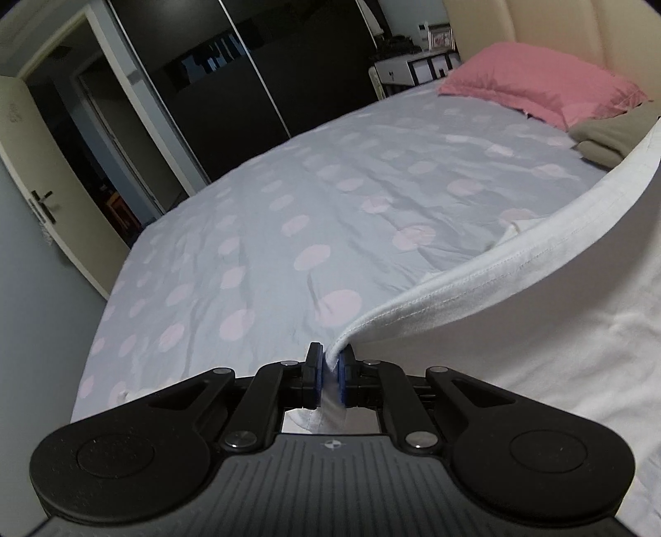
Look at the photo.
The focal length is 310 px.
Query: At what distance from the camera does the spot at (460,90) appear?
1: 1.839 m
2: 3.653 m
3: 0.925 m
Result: 3
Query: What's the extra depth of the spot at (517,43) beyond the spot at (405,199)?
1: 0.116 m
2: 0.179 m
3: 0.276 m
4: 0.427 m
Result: 2
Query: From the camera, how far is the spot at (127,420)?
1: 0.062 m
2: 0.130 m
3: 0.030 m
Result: 1
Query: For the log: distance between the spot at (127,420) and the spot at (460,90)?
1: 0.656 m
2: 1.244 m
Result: 2
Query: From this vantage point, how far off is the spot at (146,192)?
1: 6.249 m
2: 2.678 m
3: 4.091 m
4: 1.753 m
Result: 2
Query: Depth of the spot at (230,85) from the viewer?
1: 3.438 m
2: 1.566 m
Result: 2
